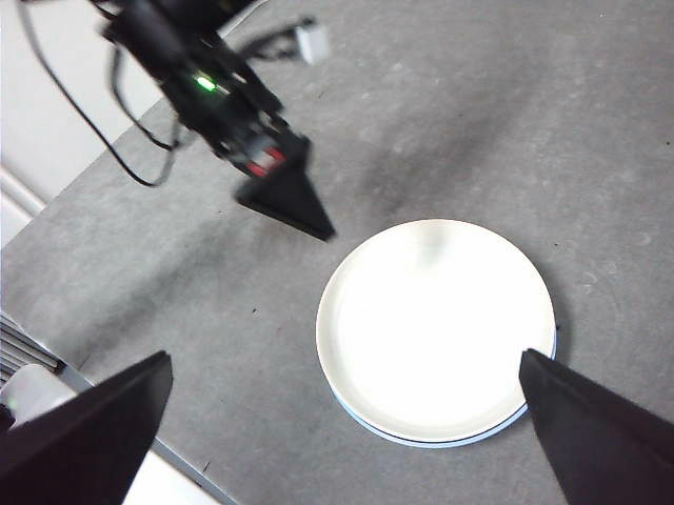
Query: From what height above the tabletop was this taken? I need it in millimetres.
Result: 401 millimeters
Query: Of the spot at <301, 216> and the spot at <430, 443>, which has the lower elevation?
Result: The spot at <430, 443>
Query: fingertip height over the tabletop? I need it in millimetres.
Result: 289 millimeters
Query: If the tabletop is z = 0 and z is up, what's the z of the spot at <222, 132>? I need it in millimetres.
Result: 214 millimeters
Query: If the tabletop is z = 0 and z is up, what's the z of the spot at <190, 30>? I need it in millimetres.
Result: 268 millimeters
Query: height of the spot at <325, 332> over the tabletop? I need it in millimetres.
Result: 19 millimeters
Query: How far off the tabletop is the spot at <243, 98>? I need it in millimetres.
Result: 226 millimeters
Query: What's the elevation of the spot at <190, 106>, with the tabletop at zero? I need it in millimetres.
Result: 233 millimeters
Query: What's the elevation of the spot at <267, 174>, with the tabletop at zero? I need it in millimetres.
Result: 185 millimeters
